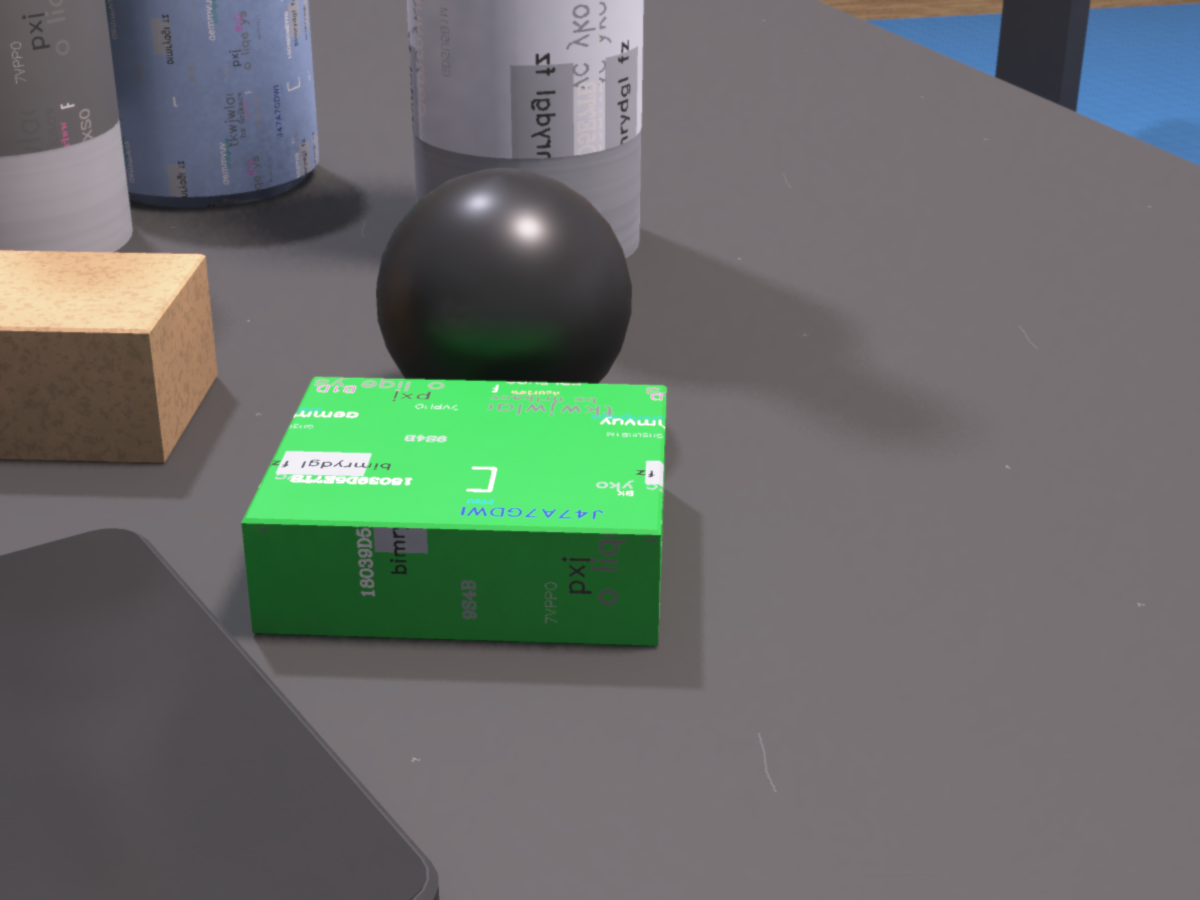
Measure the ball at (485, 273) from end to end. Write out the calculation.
Real size ≈ 6.3 cm
Opposite edges: (379, 271), (629, 278)
Size in the image = √((629 − 379)² + (278 − 271)²) = 250 px
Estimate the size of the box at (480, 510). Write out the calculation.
Real size ≈ 8.6 cm
Opposite edges: (251, 503), (662, 516)
Size in the image = √((662 − 251)² + (516 − 503)²) = 411 px
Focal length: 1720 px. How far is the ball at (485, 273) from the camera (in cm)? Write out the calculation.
Depth = focal length × real size ÷ size in the image = 1720 × 6.3 ÷ 250 = 43.3 cm
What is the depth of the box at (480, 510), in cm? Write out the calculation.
Depth = focal length × real size ÷ size in the image = 1720 × 8.6 ÷ 411 = 36.0 cm
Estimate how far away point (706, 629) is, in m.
0.37
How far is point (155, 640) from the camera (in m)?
0.35
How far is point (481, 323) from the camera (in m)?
0.42
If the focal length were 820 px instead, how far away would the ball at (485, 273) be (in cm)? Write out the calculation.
Depth = focal length × real size ÷ size in the image = 820 × 6.3 ÷ 250 = 20.7 cm
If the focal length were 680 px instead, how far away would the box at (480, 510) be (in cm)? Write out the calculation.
Depth = focal length × real size ÷ size in the image = 680 × 8.6 ÷ 411 = 14.2 cm
